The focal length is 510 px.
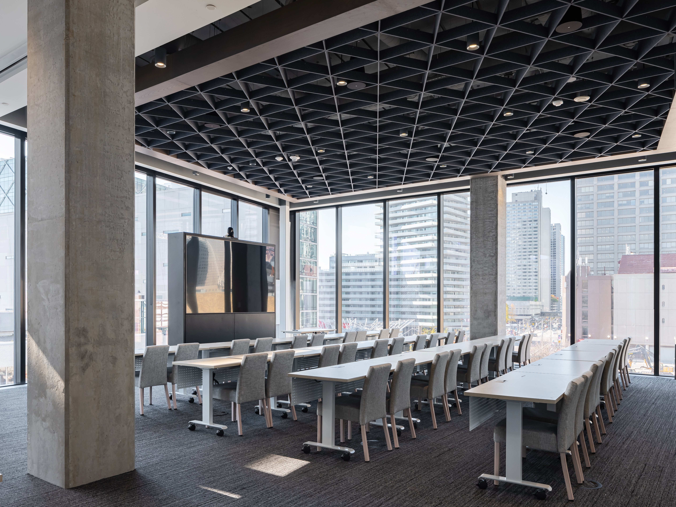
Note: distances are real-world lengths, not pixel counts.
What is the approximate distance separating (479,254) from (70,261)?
31.1 ft

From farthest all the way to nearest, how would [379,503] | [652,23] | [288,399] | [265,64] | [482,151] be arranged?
[482,151] > [288,399] > [265,64] > [652,23] > [379,503]

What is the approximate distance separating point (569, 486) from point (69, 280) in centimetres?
411

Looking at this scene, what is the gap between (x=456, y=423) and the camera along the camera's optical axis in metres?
6.24

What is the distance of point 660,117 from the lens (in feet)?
25.7

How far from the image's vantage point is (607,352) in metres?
7.39

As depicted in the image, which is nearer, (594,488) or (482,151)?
(594,488)

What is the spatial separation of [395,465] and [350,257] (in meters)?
10.0

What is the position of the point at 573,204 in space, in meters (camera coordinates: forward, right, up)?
(11.53, 5.27, 1.10)

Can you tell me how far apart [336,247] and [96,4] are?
10886mm

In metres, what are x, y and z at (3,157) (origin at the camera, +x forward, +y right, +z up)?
(8.23, -5.51, 1.57)

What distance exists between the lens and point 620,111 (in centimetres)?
760

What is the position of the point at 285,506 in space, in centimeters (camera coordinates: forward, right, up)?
(363, -38, -181)

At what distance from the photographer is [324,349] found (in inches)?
263

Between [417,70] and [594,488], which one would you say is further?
[417,70]

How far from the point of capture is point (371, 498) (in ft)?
12.5

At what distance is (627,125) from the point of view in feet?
27.8

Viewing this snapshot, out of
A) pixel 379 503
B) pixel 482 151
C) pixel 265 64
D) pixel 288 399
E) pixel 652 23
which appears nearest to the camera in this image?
pixel 379 503

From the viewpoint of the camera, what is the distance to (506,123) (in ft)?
27.2

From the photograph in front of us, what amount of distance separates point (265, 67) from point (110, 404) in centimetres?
416

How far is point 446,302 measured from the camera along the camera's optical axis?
13.1 meters

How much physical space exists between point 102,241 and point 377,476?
9.86 feet

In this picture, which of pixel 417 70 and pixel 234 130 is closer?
pixel 417 70
